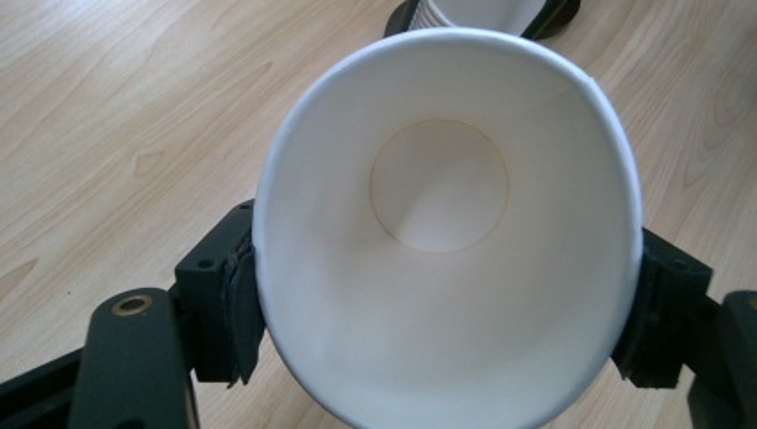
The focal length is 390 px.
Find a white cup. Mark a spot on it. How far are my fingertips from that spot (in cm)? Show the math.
Where the fingertips would meet: pixel (413, 221), depth ~ 11.2 cm
White cup: pixel (449, 226), depth ~ 13.5 cm
Forward = object depth - fingertip depth = 13.5 - 11.2 = 2.3 cm
Right of the fingertips ~ 1.4 cm
Down from the fingertips ~ 0.2 cm
Distance = sqrt(forward**2 + right**2 + down**2) = sqrt(2.3**2 + 1.4**2 + 0.2**2) = 2.7 cm
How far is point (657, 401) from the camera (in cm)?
23.3
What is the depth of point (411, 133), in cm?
12.3
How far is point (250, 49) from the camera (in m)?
0.27
